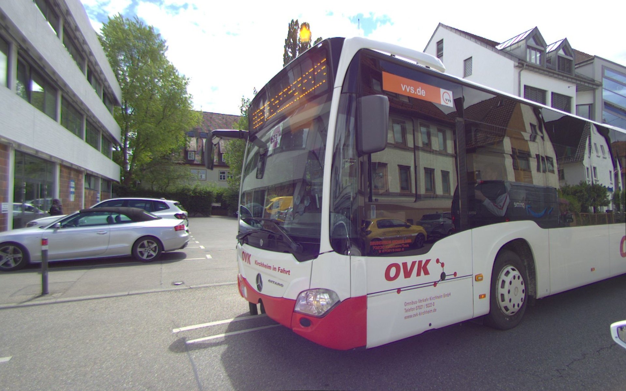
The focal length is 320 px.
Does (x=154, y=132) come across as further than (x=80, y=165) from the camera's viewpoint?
Yes

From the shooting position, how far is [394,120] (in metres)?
3.01

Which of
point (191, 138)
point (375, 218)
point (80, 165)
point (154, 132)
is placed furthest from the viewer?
point (191, 138)

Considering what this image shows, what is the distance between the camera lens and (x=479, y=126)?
3728mm

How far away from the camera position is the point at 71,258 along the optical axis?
24.9 feet

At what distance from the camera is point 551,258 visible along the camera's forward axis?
4422mm

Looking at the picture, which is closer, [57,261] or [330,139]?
[330,139]

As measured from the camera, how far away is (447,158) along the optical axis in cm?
389

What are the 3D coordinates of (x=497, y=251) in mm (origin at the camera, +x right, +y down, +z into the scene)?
(2108, 593, 3727)

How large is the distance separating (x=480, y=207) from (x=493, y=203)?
77 cm

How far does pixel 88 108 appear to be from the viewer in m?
20.4

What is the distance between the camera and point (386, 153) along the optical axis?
285 cm

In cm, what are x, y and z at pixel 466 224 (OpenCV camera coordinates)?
(164, 28, 349)

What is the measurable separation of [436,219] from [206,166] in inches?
2317

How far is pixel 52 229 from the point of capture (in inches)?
297

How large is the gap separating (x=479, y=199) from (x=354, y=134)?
5.45 feet

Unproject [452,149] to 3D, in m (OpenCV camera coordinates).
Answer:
(1.66, -0.56, 3.88)

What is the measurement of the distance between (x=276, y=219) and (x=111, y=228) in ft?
18.4

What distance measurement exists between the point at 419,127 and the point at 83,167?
22.6 metres

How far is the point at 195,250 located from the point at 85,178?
1927 cm

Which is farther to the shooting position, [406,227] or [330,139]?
[330,139]

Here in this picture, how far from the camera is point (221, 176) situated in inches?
2335

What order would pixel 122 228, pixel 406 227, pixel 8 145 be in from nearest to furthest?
1. pixel 406 227
2. pixel 122 228
3. pixel 8 145
